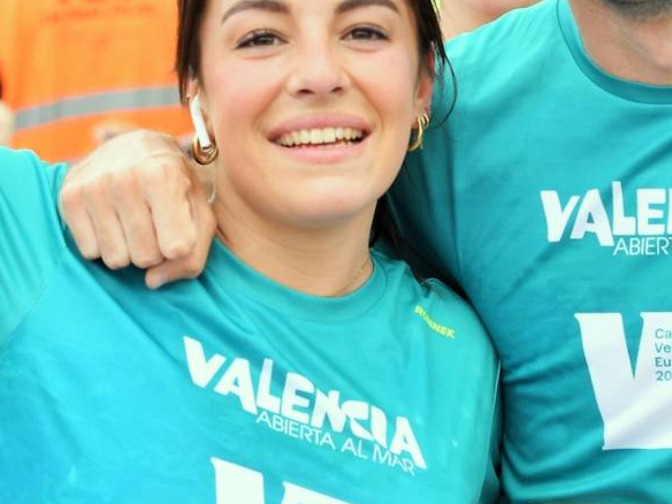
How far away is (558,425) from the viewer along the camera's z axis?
256 centimetres

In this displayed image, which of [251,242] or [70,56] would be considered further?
[70,56]

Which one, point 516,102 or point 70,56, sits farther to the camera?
point 70,56

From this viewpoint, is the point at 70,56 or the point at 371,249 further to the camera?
the point at 70,56

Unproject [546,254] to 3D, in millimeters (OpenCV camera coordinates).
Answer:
(270, 4, 2542)

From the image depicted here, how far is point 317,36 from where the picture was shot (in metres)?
2.44

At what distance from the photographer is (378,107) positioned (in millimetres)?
2466

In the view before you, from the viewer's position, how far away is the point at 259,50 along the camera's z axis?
246 cm

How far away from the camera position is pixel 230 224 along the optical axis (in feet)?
8.28

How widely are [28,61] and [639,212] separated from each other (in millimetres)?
3479

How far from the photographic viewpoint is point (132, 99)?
574 centimetres

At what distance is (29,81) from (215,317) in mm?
3411

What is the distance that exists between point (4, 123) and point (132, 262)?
121 inches

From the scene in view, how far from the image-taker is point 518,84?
260cm

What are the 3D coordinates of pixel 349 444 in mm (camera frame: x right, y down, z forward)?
(16, 230, 2376)

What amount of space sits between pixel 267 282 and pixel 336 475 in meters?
0.26

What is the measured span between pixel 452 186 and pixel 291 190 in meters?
0.31

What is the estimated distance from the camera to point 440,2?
3836 mm

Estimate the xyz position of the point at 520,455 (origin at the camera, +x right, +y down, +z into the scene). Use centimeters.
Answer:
(24, 27, 262)

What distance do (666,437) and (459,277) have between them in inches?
15.0

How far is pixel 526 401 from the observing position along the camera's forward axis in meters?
2.60
